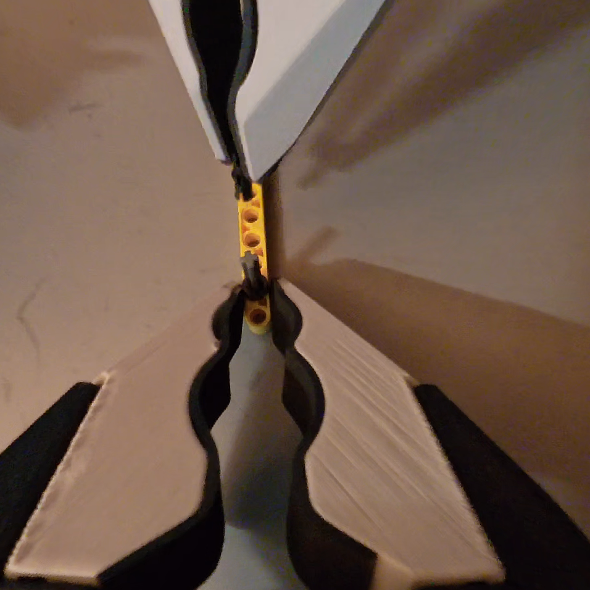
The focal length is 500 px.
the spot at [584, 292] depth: 0.148 m
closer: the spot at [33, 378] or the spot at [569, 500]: the spot at [569, 500]
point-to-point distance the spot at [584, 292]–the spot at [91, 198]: 0.157 m
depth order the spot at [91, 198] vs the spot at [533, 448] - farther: the spot at [91, 198]
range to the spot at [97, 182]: 0.172 m
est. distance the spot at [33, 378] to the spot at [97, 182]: 0.069 m
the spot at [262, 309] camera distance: 0.147 m
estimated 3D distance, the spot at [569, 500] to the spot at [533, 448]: 0.015 m
